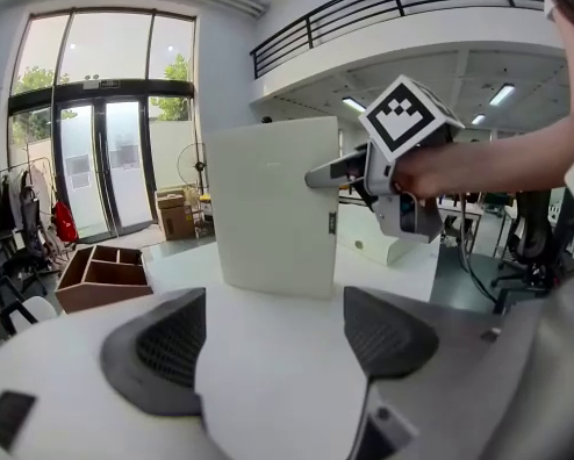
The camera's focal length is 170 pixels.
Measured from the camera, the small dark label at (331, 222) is 27 centimeters away.
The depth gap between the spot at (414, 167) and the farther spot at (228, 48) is 219 centimeters.
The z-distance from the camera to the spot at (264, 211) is 29 centimeters.
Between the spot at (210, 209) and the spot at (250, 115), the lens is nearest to the spot at (210, 209).
